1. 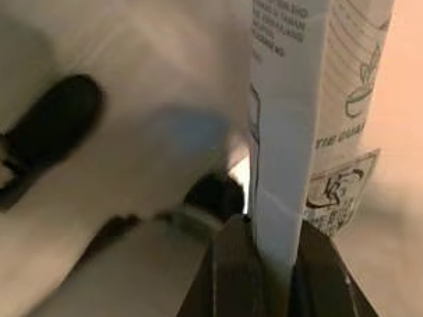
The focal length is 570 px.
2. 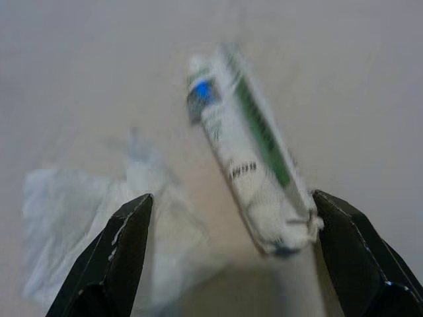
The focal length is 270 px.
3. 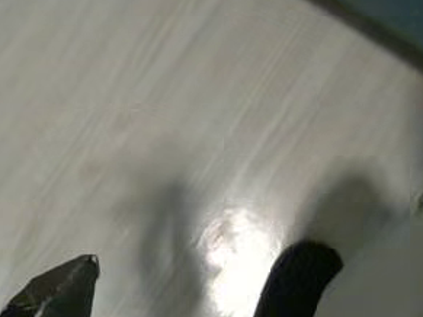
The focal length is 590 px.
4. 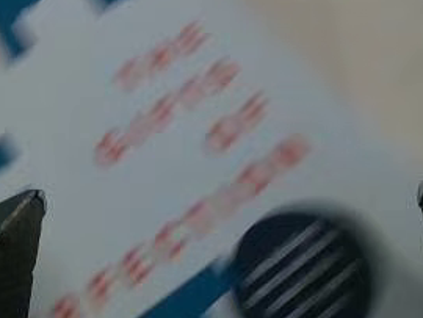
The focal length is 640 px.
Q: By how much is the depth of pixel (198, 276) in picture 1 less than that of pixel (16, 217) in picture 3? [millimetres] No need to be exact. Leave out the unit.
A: 505
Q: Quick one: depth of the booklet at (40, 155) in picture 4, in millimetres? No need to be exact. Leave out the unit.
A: 165
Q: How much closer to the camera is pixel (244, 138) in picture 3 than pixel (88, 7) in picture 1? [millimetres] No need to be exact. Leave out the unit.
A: 92
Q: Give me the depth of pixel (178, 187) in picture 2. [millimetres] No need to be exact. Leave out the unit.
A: 125
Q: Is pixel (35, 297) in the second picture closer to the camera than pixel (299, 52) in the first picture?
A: no
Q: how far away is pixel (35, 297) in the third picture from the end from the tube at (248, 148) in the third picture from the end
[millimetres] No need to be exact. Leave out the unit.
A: 98
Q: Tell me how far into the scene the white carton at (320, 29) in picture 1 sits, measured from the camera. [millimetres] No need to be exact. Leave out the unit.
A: 69
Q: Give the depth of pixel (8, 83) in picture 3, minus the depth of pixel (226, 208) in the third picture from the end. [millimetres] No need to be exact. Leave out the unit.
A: 494
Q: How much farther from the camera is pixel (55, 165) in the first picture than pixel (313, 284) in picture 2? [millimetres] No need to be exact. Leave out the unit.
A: 604
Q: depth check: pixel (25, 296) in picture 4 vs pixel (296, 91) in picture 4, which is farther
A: pixel (296, 91) in picture 4
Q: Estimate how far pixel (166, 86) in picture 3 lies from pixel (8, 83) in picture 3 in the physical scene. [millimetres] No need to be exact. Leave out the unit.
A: 162
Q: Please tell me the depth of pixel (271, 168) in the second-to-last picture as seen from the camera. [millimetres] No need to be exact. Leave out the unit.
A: 590
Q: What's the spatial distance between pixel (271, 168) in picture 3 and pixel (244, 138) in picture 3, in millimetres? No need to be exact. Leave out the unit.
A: 39
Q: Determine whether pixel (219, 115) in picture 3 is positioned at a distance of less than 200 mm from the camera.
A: no
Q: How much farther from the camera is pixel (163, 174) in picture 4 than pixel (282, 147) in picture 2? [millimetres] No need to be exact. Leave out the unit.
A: 56
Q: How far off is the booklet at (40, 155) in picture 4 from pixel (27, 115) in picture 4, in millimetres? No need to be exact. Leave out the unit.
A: 13
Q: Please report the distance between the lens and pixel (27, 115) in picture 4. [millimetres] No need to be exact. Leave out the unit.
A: 170
